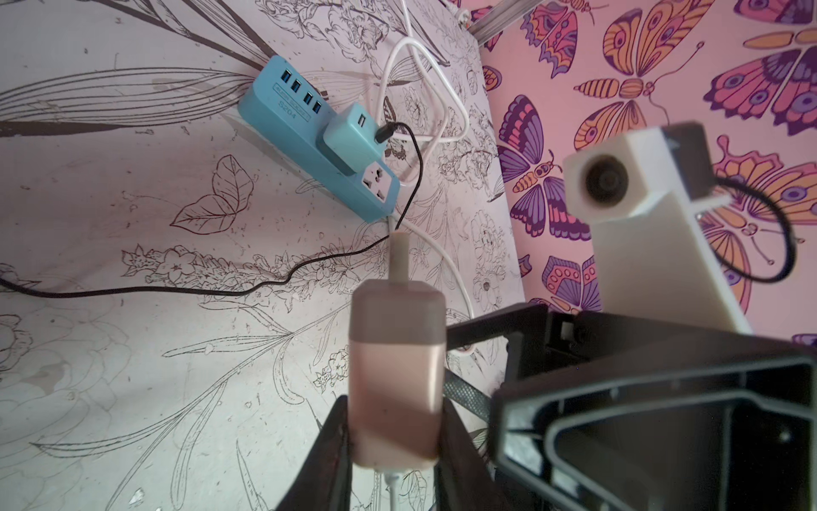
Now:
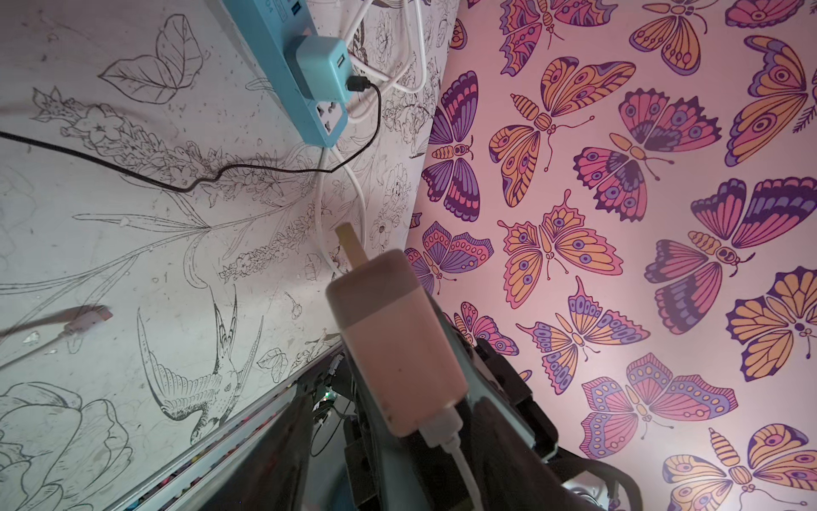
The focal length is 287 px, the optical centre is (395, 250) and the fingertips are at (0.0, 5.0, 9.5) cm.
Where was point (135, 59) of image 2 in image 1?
[198, 201]
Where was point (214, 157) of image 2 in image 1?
[281, 262]
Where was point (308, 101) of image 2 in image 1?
[352, 177]
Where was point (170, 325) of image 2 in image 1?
[273, 456]
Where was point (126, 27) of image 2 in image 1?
[188, 180]
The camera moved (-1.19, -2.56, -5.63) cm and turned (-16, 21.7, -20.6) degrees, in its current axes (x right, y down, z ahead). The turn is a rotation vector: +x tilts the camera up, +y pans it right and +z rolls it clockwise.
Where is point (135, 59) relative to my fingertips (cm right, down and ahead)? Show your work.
In image 1: (198, 201)
Lens distortion: small
With the camera's turn undone = (198, 201) rotated by (16, -21.7, 20.6) degrees = (-19, -86)
Parallax in x = -19 - 135 = -154 px
Pixels from centre = -19 - 395 = -414 px
Depth = (focal length * move right - pixels from centre * move ahead) / parallax = (287 * (-1.19) - (-414) * (-5.63)) / (-154) = (-341.53 - 2330.82) / (-154) = -2672.35 / (-154) = 17.4 cm
Right of the camera: about -15.7 cm
Down from the camera: about -10.9 cm
Offset = (right, down, depth) - fingertips = (-15.7, -10.9, 17.4) - (0.0, 5.0, 9.5) = (-15.7, -15.9, 7.9) cm
Would closing now pinch that exact spot? no
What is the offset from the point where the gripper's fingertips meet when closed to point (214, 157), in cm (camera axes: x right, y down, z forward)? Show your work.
In image 1: (281, 262)
Lens distortion: small
With the camera's turn undone = (281, 262) rotated by (16, -21.7, 20.6) degrees = (135, 92)
Parallax in x = 135 - 214 = -79 px
Pixels from centre = 135 - 395 = -260 px
Depth = (focal length * move right - pixels from centre * move ahead) / parallax = (287 * (-1.19) - (-260) * (-5.63)) / (-79) = (-341.53 - 1463.8) / (-79) = -1805.33 / (-79) = 22.9 cm
Right of the camera: about -14.4 cm
Down from the camera: about -6.9 cm
Offset = (right, down, depth) - fingertips = (-14.4, -6.9, 22.9) - (0.0, 5.0, 9.5) = (-14.4, -11.9, 13.4) cm
Would closing now pinch that exact spot? no
